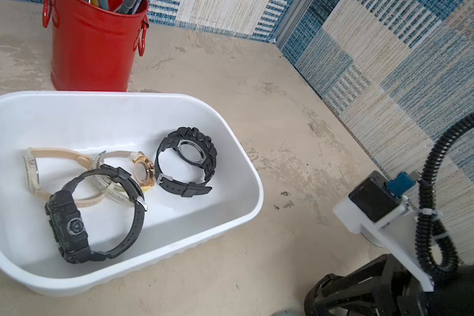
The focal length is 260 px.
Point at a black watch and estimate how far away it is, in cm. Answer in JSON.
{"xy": [66, 222], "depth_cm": 18.9}
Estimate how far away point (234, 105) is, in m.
0.47
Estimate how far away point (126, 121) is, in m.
0.28
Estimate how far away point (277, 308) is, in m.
0.29
